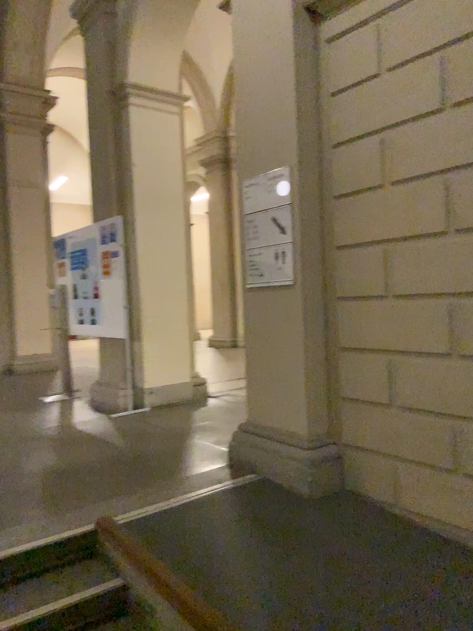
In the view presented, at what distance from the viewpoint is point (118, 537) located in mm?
2299

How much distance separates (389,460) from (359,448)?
0.64 feet

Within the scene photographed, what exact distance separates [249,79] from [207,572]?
8.90 feet

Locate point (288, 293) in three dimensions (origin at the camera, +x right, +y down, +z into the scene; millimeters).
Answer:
(318, -92, 3150)

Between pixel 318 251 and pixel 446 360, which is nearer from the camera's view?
pixel 446 360

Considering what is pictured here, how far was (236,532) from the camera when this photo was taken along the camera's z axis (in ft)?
8.10

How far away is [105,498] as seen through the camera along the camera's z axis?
287 cm

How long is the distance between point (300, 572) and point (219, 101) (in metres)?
2.66

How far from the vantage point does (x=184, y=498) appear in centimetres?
281

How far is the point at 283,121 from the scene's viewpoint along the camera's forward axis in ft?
9.96

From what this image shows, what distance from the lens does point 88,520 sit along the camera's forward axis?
8.54 feet

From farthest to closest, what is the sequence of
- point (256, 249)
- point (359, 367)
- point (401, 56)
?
1. point (256, 249)
2. point (359, 367)
3. point (401, 56)

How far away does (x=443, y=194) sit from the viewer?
247 centimetres

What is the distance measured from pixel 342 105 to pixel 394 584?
92.3 inches

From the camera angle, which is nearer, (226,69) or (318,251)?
(318,251)

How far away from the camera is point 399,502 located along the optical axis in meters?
2.67

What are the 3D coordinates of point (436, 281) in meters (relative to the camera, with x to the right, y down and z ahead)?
(0.97, -0.13, 2.52)

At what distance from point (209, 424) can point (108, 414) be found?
42.0 inches

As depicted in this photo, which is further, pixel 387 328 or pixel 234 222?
pixel 234 222

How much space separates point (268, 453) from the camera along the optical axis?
10.2 ft

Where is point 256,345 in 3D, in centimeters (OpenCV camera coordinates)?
(13, 22, 318)

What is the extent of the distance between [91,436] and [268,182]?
2429 mm

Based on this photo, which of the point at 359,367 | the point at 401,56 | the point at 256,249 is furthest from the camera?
the point at 256,249
